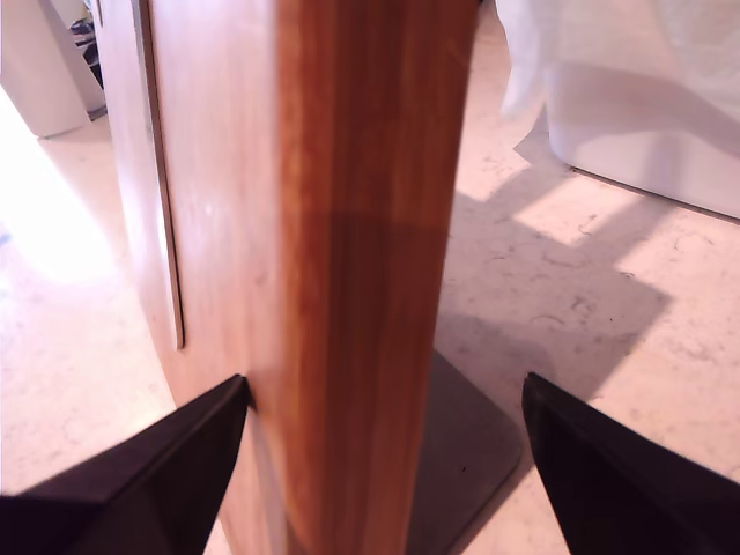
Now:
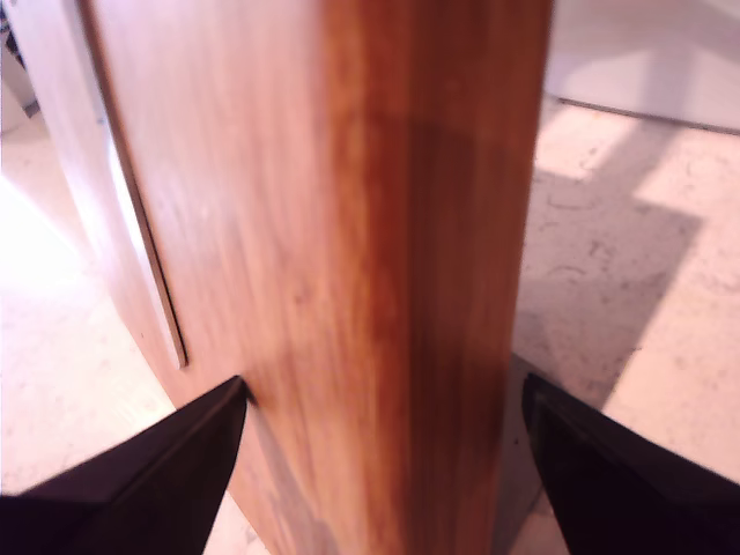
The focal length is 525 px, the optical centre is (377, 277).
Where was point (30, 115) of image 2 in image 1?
[93, 118]
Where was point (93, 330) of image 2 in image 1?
[114, 314]
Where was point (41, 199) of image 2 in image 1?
[89, 194]
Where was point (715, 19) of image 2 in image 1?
[708, 112]
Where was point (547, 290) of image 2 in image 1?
[527, 334]
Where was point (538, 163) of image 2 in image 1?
[540, 221]
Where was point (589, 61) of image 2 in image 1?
[597, 137]
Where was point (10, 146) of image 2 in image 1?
[70, 143]
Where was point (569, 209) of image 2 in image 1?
[560, 266]
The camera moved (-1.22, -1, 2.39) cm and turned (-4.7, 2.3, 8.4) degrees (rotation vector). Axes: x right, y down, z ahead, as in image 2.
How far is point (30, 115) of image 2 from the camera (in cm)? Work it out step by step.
In image 1: (93, 118)
Lens distortion: small
Without the rotation = (93, 118) rotated by (4.7, -2.3, -8.4) degrees = (33, 113)
Shift in x = 33 - 30 = 3 px, too small to triangulate
Estimated depth ≈ 67.8 cm
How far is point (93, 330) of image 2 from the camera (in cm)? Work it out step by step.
In image 1: (114, 314)
Lens distortion: small
Without the rotation = (114, 314) rotated by (4.7, -2.3, -8.4) degrees = (94, 311)
Shift in y = 311 - 330 = -19 px
Pixels from centre = 311 - 277 = 34 px
Depth = (focal length × move down - pixels from centre × move ahead) / shift = (525 × (-1) - 34 × 2.39) / (-19) = (-525 - 81.26) / (-19) = -606.26 / (-19) = 31.9 cm
